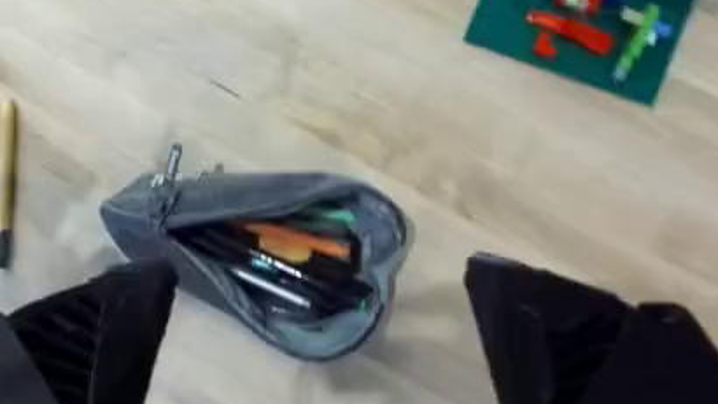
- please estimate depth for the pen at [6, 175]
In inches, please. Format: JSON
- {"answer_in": 20.7}
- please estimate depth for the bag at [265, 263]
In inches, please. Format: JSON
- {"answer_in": 18.9}
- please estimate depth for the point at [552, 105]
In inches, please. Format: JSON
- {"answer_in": 21.0}
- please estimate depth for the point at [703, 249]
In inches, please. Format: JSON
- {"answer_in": 20.3}
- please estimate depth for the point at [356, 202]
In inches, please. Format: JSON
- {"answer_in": 18.1}
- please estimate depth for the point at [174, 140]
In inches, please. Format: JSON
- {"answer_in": 21.0}
